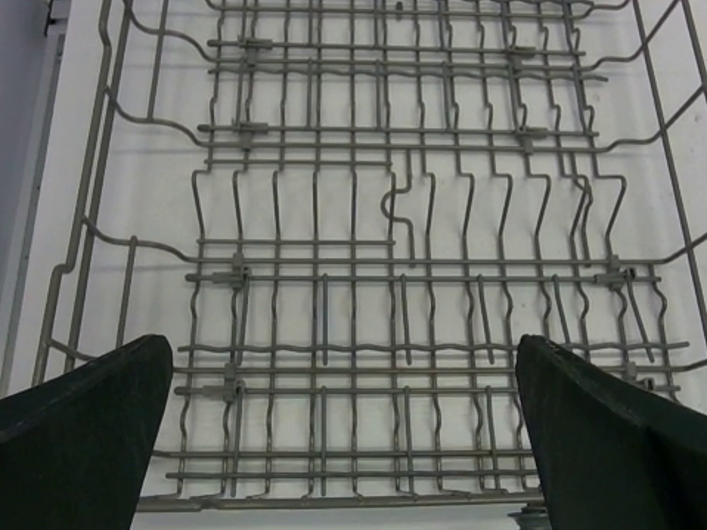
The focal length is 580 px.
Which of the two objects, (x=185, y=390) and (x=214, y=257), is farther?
(x=214, y=257)

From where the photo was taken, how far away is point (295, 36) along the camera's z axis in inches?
20.19

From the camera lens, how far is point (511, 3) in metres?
0.53

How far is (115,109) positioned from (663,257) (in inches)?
17.94

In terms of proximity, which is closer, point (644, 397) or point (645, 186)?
point (644, 397)

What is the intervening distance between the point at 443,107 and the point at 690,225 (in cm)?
22.2

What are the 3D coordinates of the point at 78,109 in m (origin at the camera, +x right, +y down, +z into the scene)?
(-0.228, -0.129, 0.486)

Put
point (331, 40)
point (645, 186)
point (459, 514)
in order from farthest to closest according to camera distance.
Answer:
point (331, 40)
point (645, 186)
point (459, 514)

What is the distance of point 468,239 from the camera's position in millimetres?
448

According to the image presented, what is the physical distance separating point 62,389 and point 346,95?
1.391 feet

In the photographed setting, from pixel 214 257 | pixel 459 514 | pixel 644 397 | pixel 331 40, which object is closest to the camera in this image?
pixel 644 397

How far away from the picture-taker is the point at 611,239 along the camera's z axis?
45.2cm

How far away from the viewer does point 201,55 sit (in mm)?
503

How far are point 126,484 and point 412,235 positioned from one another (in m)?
0.34

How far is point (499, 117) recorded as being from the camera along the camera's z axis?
19.19 inches

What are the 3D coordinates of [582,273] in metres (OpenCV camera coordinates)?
(0.176, 0.007, 0.440)

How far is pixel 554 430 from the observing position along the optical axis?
0.12 meters

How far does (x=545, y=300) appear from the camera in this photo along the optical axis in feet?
1.41

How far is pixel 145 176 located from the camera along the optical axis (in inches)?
18.23

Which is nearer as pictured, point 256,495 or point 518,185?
point 256,495

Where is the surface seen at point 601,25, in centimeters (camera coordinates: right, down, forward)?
(22.7, -21.9, 52.8)

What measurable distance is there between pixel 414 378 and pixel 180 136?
27.0cm

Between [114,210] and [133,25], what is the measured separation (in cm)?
17.8
